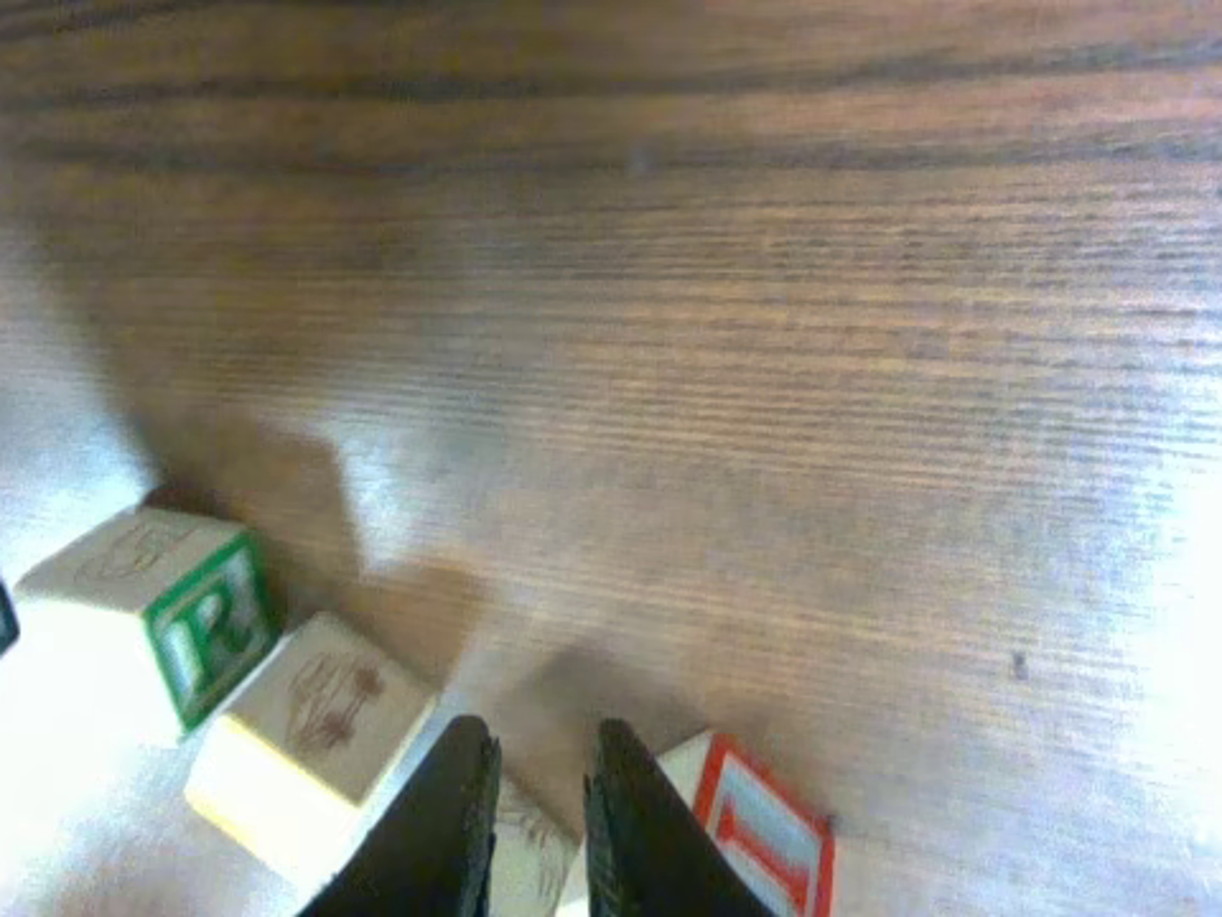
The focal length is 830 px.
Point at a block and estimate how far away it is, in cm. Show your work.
Location: (306, 737)
Edge pixels: (241, 695), (373, 795)
Size in the image = sqrt((373 - 241)^2 + (795 - 695)^2) = 166 px
Actual size: about 3.0 cm
Distance = focal length * actual size / size in the image = 830 * 3.0 / 166 = 15.0 cm
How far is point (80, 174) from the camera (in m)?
0.139
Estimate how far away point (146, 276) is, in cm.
14.4
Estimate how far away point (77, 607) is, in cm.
14.5
